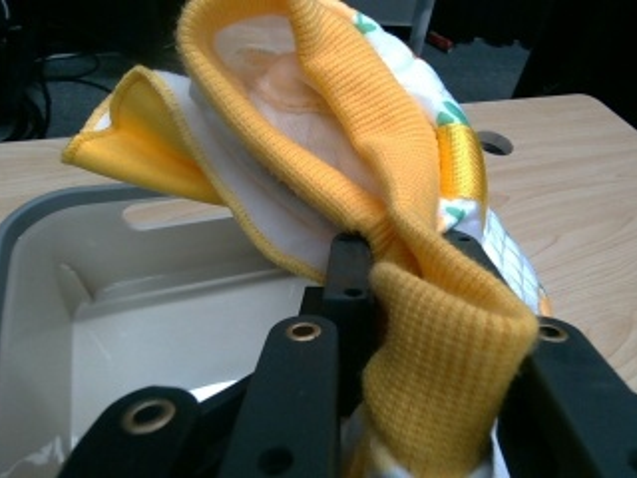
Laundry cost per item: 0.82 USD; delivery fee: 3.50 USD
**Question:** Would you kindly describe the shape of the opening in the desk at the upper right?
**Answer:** The opening in the desk is round.

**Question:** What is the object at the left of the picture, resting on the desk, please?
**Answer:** A plastic bin

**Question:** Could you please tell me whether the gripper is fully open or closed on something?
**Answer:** Closed on some fabric

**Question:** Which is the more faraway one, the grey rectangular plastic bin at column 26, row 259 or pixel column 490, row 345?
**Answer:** The grey rectangular plastic bin at column 26, row 259

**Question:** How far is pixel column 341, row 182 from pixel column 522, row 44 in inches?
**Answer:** 102.3 inches

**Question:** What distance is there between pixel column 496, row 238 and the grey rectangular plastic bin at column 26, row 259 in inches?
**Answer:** 9.6 inches

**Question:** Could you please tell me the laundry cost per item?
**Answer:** 0.82 USD

